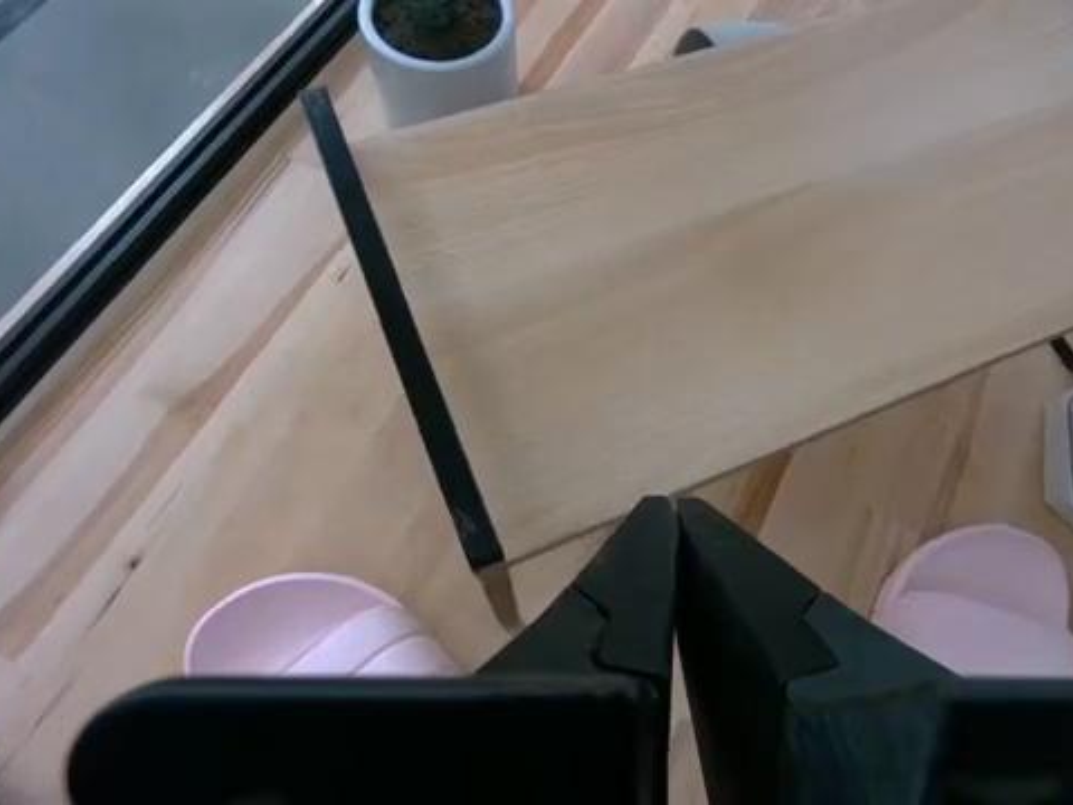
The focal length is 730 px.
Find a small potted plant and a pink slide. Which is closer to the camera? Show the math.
Small potted plant: at (439, 41), depth ~ 43.3 cm
Pink slide: at (975, 595), depth ~ 39.4 cm
Compare the depths: 39.4 < 43.3
Closer to the camera: pink slide
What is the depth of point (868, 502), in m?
0.431
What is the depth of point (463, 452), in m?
0.247
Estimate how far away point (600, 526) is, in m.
0.265
